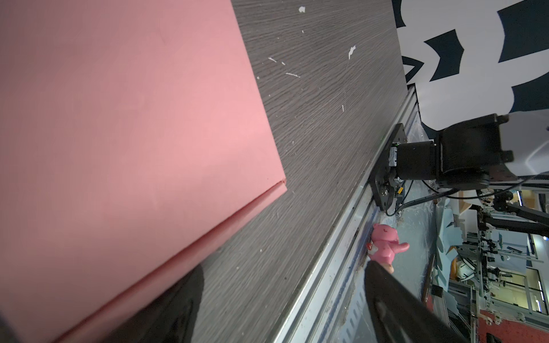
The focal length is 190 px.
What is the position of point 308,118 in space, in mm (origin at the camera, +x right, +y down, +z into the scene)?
(29, -44, 203)

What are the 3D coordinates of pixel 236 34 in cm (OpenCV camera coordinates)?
(-2.3, -6.0, 9.5)

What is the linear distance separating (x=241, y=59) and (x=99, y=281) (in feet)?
0.32

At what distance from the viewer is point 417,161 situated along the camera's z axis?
1.039 feet

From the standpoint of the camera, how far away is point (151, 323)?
64mm

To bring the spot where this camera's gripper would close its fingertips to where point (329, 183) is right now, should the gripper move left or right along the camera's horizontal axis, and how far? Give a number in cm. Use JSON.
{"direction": "right", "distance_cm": 5.6}

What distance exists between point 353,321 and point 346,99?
266 mm

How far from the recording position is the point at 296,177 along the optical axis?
0.18 meters

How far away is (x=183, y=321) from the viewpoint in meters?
0.08

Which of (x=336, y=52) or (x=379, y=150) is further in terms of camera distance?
(x=379, y=150)

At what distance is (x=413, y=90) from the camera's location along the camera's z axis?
21.00 inches

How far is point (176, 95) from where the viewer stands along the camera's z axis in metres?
0.07

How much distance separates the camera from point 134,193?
0.06 meters

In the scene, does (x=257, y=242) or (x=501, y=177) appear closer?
(x=257, y=242)

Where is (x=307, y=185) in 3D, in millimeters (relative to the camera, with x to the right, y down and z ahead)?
(26, 20, 196)

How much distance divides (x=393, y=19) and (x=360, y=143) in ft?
1.12

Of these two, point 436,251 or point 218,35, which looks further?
point 436,251

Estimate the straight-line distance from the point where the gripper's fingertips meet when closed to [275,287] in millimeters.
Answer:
82

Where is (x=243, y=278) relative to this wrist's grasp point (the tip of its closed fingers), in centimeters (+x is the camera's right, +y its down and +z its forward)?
(-2.7, 2.8, 4.6)

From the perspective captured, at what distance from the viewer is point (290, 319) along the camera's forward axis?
170mm

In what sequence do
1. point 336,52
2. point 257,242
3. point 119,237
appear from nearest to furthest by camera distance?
point 119,237 → point 257,242 → point 336,52

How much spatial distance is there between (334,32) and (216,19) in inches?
8.24

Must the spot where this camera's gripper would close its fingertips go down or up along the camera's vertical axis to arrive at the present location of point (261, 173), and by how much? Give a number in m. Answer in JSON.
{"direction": "up", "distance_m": 0.046}

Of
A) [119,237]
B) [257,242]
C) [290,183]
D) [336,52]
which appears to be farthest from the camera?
[336,52]

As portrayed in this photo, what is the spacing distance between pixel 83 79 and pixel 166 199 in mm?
42

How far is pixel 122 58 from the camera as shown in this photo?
0.06 metres

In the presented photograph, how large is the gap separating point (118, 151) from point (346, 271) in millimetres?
257
